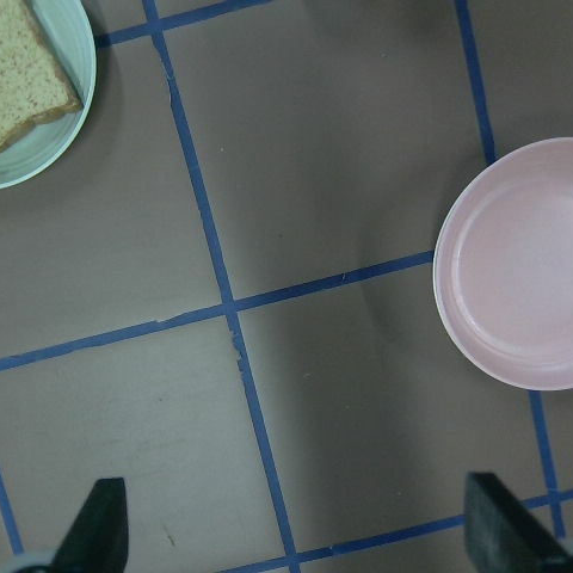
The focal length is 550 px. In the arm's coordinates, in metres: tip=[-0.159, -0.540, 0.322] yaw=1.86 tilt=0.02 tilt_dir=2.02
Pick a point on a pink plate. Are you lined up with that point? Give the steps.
Pink plate: pixel (530, 269)
Going straight down, the gripper lands at: (255, 316)
Offset right in the picture ≈ 0.240 m
Offset up in the picture ≈ 0.040 m
Picture right, in the arm's axes = (cos(yaw), sin(yaw)) = (cos(1.86), sin(1.86)) = (-0.285, 0.958)
Picture up, in the arm's axes = (-sin(yaw), cos(yaw)) = (-0.958, -0.285)
Move = offset right × picture right + offset up × picture up = 0.240 × (-0.285, 0.958) + 0.040 × (-0.958, -0.285) = (-0.107, 0.219) m
Target = tip + move = (-0.159, -0.540) + (-0.107, 0.219) = (-0.266, -0.321) m
Length of the move = √((-0.107)² + 0.219²) = 0.244 m
Lined up (within 0.02 m)? 0.244 ≥ 0.02, so no
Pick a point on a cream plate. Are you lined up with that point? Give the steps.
Cream plate: pixel (26, 158)
Going straight down, the gripper lands at: (255, 316)
Offset right in the picture ≈ -0.185 m
Offset up in the picture ≈ 0.134 m
Picture right, in the arm's axes = (cos(yaw), sin(yaw)) = (cos(1.86), sin(1.86)) = (-0.285, 0.958)
Picture up, in the arm's axes = (-sin(yaw), cos(yaw)) = (-0.958, -0.285)
Move = offset right × picture right + offset up × picture up = -0.185 × (-0.285, 0.958) + 0.134 × (-0.958, -0.285) = (-0.076, -0.215) m
Target = tip + move = (-0.159, -0.540) + (-0.076, -0.215) = (-0.235, -0.755) m
Length of the move = √((-0.076)² + (-0.215)²) = 0.228 m
Lined up (within 0.02 m)? 0.228 ≥ 0.02, so no
